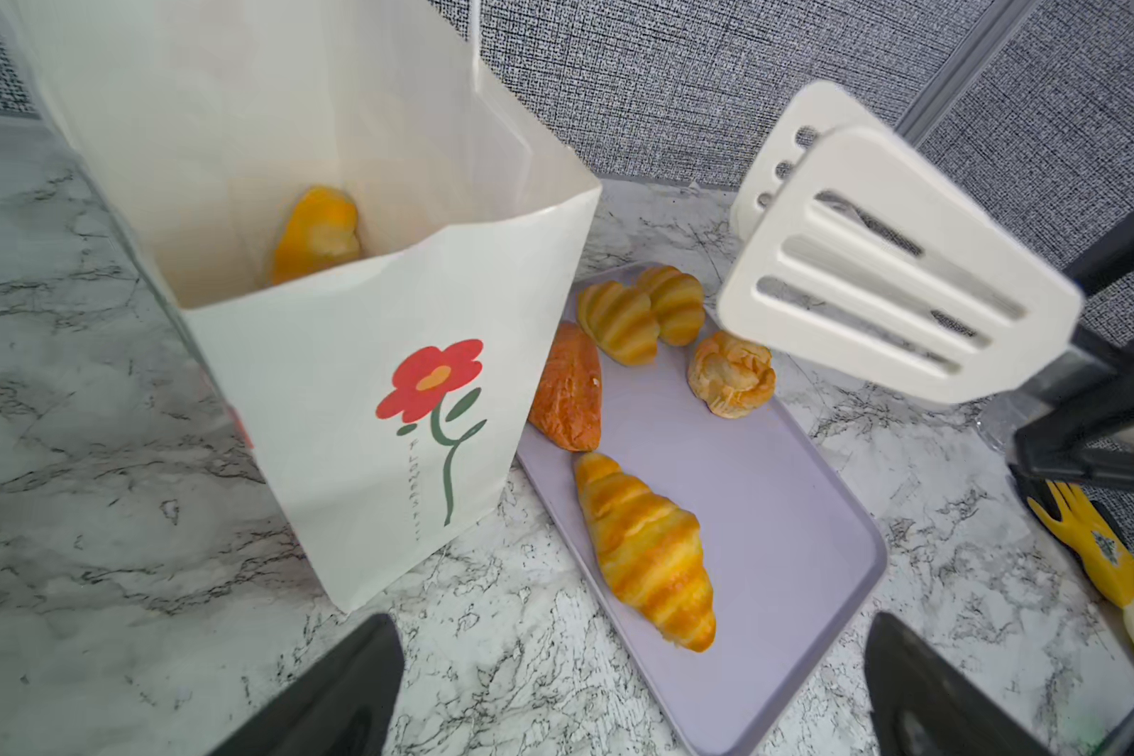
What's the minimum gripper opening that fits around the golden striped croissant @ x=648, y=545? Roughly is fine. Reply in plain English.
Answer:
From the image, the width of the golden striped croissant @ x=648, y=545 is estimated at 73 millimetres.
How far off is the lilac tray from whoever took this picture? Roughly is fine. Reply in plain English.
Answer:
Seen from the camera, the lilac tray lies at a depth of 420 millimetres.
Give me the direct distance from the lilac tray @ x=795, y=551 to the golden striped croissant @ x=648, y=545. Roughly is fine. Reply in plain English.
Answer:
The direct distance between the lilac tray @ x=795, y=551 and the golden striped croissant @ x=648, y=545 works out to 165 millimetres.
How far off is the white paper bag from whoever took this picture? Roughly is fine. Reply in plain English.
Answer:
The distance between the lens and the white paper bag is 232 millimetres.
